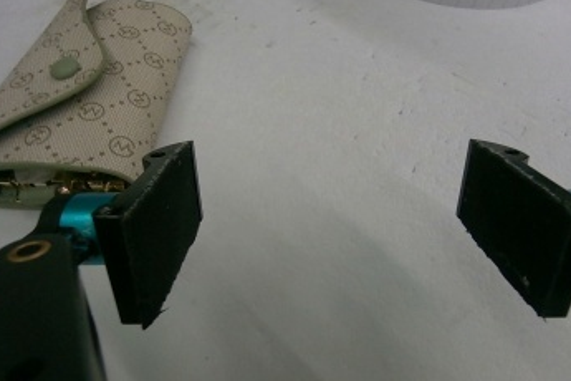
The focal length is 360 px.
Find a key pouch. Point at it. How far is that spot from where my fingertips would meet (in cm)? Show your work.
Where the fingertips would meet: pixel (329, 202), depth ≈ 11.2 cm
Key pouch: pixel (58, 136), depth ≈ 12.0 cm
Forward = object depth - fingertip depth = 12.0 - 11.2 = 0.8 cm
Right of the fingertips ≈ -9.0 cm
Down from the fingertips ≈ -2.2 cm
Total distance = √(forward² + right² + down²) = √(0.8² + (-9.0)² + (-2.2)²) = 9.3 cm
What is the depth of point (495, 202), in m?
0.09
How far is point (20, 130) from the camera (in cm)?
12.1
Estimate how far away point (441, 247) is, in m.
0.13
